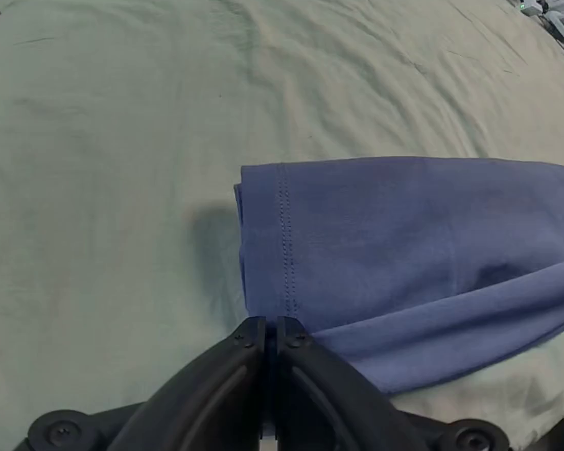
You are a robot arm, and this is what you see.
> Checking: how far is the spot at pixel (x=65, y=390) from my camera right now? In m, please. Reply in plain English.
Roughly 0.102 m.
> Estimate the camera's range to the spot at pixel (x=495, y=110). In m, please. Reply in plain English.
Maybe 0.223 m.
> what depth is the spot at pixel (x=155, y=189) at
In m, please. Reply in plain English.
Roughly 0.151 m from the viewpoint.
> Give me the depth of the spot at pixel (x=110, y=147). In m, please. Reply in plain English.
I'd estimate 0.159 m.
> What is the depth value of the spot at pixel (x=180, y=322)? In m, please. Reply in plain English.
0.125 m.
